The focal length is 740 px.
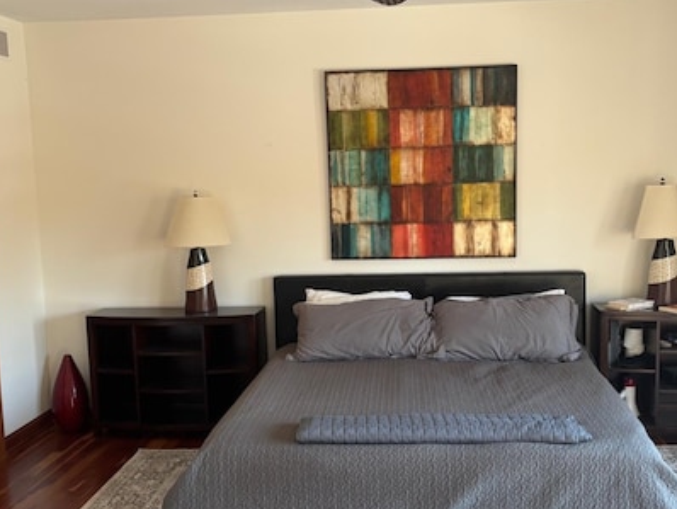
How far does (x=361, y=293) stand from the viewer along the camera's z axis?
174 inches

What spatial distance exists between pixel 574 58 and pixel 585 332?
1.60 metres

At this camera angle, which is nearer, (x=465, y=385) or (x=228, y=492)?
(x=228, y=492)

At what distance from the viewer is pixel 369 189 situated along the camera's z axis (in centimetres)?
447

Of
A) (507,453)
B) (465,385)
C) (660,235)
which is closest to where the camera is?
(507,453)

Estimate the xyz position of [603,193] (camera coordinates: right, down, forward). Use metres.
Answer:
(1.56, -0.36, 4.32)

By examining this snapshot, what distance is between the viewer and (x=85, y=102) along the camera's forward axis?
4643mm

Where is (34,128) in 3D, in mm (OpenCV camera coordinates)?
(-1882, -780, 4692)

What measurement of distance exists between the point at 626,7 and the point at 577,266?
4.95 ft

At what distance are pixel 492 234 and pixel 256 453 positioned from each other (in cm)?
226

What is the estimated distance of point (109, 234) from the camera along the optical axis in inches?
186

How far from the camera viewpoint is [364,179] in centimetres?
446

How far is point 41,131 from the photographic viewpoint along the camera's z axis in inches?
185

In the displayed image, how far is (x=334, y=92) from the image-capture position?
4.43 meters

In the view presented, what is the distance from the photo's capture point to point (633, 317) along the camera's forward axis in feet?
13.0

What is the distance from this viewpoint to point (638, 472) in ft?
8.33

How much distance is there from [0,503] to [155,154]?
2.13m

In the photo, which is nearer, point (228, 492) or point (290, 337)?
point (228, 492)

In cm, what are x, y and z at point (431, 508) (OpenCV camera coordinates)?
(33, 89, 257)

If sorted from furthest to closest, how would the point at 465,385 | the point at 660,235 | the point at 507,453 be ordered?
the point at 660,235, the point at 465,385, the point at 507,453

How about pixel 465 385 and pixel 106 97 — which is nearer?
pixel 465 385

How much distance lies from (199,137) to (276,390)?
6.12ft

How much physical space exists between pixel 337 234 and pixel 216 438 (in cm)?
191
